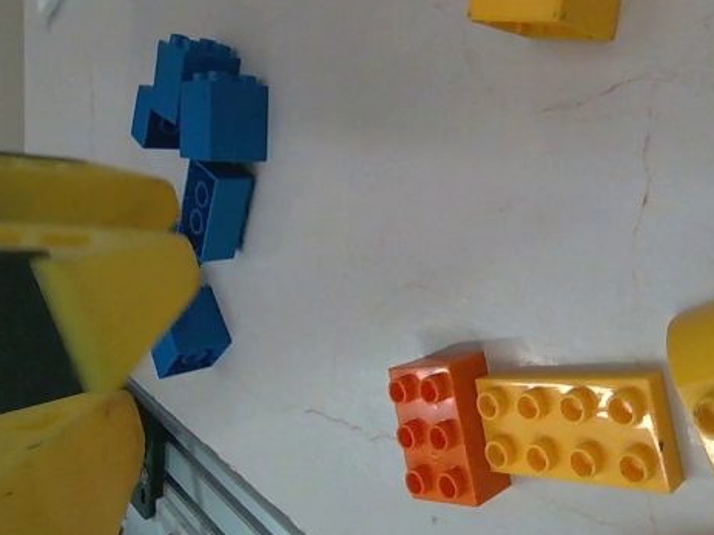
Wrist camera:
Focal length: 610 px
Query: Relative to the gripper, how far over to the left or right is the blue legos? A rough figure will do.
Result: 111 millimetres to the left
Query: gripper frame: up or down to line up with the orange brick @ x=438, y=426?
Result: down
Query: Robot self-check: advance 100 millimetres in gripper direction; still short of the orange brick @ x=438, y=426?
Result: no
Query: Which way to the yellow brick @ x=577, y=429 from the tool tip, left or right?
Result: right
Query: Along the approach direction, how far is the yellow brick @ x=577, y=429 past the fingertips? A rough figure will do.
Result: 64 millimetres
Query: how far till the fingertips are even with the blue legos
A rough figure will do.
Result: 202 millimetres
